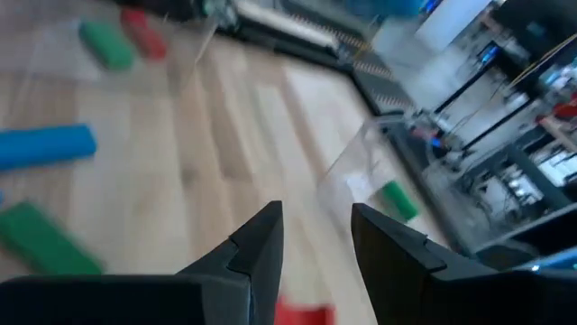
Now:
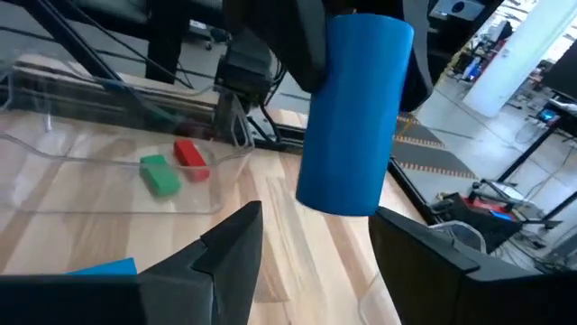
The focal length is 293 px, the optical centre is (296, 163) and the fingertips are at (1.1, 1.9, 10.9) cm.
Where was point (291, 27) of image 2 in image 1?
out of view
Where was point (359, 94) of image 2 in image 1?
out of view
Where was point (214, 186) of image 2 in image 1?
[171, 66]
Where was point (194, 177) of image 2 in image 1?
[148, 53]
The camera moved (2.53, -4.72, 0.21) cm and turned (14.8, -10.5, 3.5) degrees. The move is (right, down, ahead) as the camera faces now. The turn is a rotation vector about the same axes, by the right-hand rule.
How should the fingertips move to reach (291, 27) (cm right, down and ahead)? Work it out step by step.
Match in image 1: out of view, so can't triangulate
Depth by eye ~ 9.9 cm
Right of the camera = (x - centre x) * depth / focal length = (291 - 296) * 9.9 / 293 = -0.2 cm
Down from the camera = (y - centre y) * depth / focal length = (27 - 163) * 9.9 / 293 = -4.6 cm
From the fingertips = (right, down, depth) - fingertips = (-0.2, -4.6, 9.9) - (1.1, 1.9, 10.9) = (-1.3, -6.5, -1.0) cm
Would closing now pinch that exact spot? no
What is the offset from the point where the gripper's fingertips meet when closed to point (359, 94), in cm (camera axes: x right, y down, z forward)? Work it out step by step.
Match in image 1: out of view, so can't triangulate
Depth by eye ~ 9.0 cm
Right of the camera = (x - centre x) * depth / focal length = (359 - 296) * 9.0 / 293 = 1.9 cm
Down from the camera = (y - centre y) * depth / focal length = (94 - 163) * 9.0 / 293 = -2.1 cm
From the fingertips = (right, down, depth) - fingertips = (1.9, -2.1, 9.0) - (1.1, 1.9, 10.9) = (0.8, -4.0, -1.9) cm
Would closing now pinch that exact spot? no
